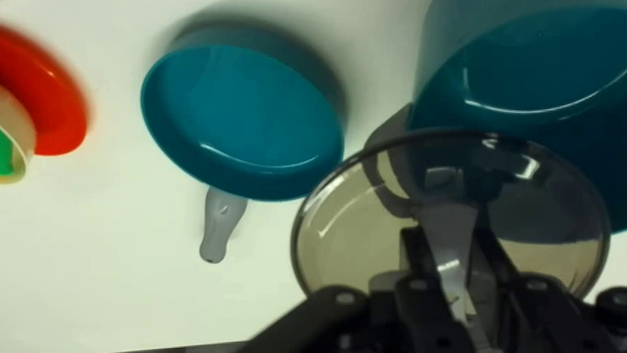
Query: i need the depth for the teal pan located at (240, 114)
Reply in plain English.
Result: The teal pan located at (240, 114) appears at a camera distance of 31.3 cm.
